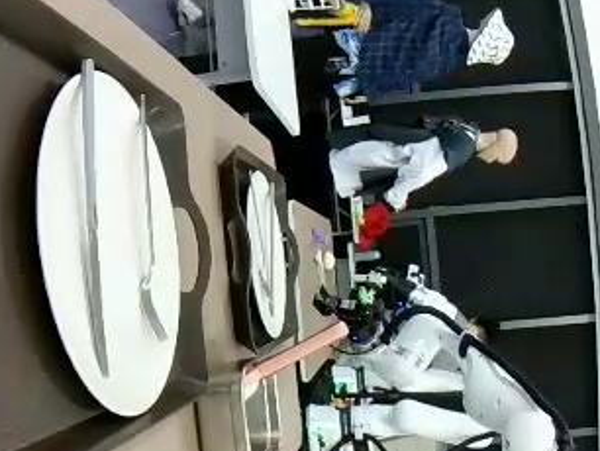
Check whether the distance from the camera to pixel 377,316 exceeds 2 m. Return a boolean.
false
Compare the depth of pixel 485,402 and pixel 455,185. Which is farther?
pixel 455,185
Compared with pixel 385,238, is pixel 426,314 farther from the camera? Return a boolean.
false
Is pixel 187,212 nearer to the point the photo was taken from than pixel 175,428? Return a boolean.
false
